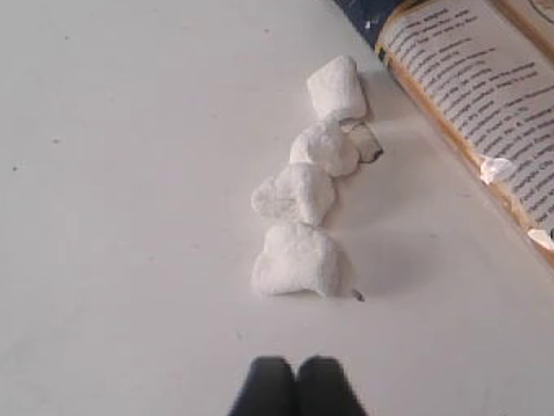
1. whether the spot at pixel column 360, row 208 is farther from the viewer than the spot at pixel column 98, row 97
No.
2. whether the spot at pixel column 491, row 364 is farther from the viewer than the spot at pixel column 439, row 23
No.
3. whether the spot at pixel column 72, row 190 is farther from the viewer than the spot at pixel column 468, row 367
Yes.
4. How far apart are the spot at pixel column 439, row 23 and the spot at pixel column 468, row 367 in real space, point to point?
5.2 in.
5. what's the real distance the spot at pixel column 370, row 242 to the spot at pixel column 72, row 190
4.6 in.
6. Between the spot at pixel column 98, row 97 and the spot at pixel column 491, row 364, what's the distance?
7.7 in.
